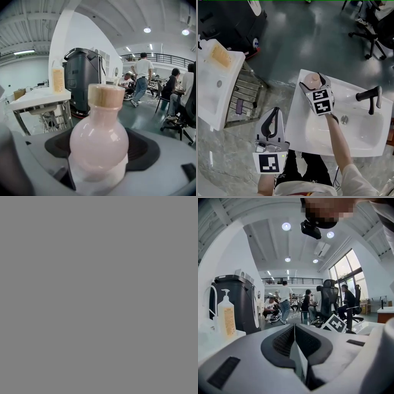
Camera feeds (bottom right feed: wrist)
Depth estimate for the spot at <263, 318>, please. Reply in plain English. In camera coordinates, the spot at <263, 318> has a depth of 2.50 m.
Now find how far the spot at <284, 303> is from the spot at <263, 318>. Reply in plain English. From the spot at <263, 318> to the spot at <284, 303> it is 1.54 m.
Estimate how far from the lens the spot at <284, 303> is. Reply in plain English. Looking through the camera, the spot at <284, 303> is about 1.95 m away.
Please compare the spot at <254, 287> and the spot at <253, 252> and say which is nearer to the camera. Reply in plain English. Weighing the spot at <254, 287> against the spot at <253, 252> for camera distance, the nearer is the spot at <254, 287>.
What's the range from the camera to the spot at <276, 275>? Reply in plain English. The depth at the spot at <276, 275> is 6.71 m.
What's the z-distance of the spot at <306, 259> from the camera? Reply in plain English. The depth at the spot at <306, 259> is 5.83 m.
How far from the camera would you say the spot at <252, 262> is? Reply in plain English. Measured from the camera, the spot at <252, 262> is 2.40 m away.
